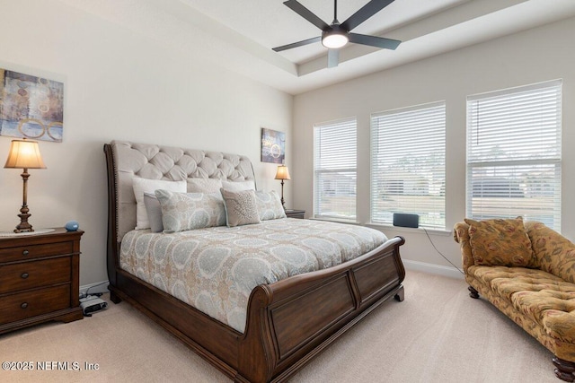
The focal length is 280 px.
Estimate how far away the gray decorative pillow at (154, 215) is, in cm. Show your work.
Endpoints: (149, 193), (158, 232)
Real size ≈ 38.4 cm
Apparent size = √((158 − 149)² + (232 − 193)²) = 40 px
Distance = focal length × real size ÷ apparent size = 280 × 38.4 ÷ 40 = 268.8 cm
